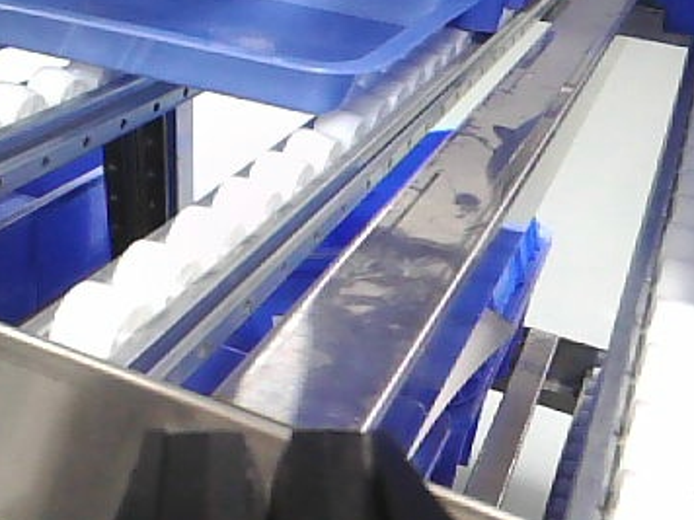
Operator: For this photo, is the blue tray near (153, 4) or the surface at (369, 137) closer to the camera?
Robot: the surface at (369, 137)
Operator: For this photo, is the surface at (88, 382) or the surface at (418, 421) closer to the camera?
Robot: the surface at (88, 382)
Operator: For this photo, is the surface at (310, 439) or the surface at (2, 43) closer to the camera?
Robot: the surface at (310, 439)
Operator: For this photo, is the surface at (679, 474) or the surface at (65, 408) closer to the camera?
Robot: the surface at (65, 408)
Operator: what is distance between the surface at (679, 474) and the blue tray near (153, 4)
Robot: 47.9 centimetres
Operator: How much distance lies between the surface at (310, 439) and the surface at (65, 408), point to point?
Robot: 15.5 centimetres
